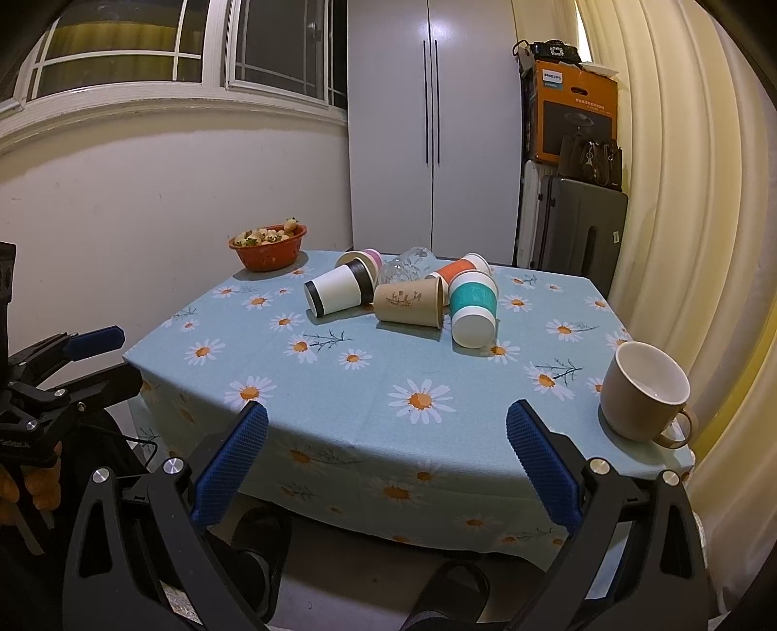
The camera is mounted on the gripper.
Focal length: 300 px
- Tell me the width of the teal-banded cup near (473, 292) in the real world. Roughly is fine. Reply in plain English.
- The teal-banded cup near (473, 292) measures 6 centimeters across.
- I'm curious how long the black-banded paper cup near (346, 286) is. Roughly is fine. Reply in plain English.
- Tip to tip, the black-banded paper cup near (346, 286) measures about 10 centimeters.
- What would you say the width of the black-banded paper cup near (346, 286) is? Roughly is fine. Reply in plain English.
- To grasp the black-banded paper cup near (346, 286), the gripper must open about 6 centimeters.
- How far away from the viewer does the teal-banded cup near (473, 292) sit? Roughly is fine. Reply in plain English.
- The depth of the teal-banded cup near (473, 292) is 36 centimeters.
